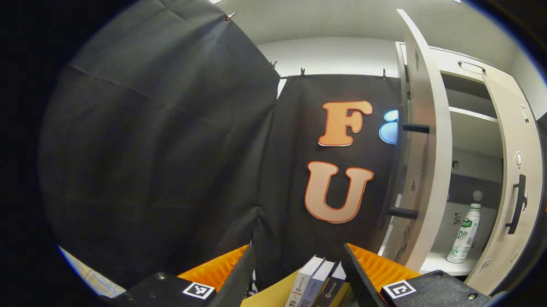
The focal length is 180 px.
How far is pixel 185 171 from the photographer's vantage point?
0.547 metres

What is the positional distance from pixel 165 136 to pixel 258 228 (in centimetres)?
68.6

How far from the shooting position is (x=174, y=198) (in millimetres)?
504

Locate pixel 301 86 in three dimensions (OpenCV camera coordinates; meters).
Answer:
(0.175, -0.519, 1.107)

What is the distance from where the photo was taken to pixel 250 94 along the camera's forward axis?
2.776 ft

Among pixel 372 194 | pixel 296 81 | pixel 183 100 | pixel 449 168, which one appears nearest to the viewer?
pixel 449 168

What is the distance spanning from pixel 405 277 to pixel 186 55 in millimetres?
760

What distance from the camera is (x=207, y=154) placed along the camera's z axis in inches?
24.87

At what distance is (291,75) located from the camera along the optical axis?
3.893 ft

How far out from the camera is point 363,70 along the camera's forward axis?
3.184 ft

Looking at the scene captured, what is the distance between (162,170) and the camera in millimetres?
470

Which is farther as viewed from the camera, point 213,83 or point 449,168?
point 213,83

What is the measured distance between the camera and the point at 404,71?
0.349m

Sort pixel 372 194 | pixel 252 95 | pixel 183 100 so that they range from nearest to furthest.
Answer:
pixel 183 100 < pixel 372 194 < pixel 252 95

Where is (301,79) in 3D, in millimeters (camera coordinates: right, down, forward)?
(179, -598, 1134)

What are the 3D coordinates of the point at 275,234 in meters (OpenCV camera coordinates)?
(0.000, 0.498, 0.872)

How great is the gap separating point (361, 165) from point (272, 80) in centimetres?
78.8

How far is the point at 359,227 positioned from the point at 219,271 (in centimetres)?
79.2

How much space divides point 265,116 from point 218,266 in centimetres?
94.1

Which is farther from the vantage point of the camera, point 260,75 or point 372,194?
point 260,75

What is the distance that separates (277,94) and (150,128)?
2.806 feet

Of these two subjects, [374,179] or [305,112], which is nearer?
[374,179]

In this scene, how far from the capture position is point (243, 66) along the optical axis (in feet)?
2.545
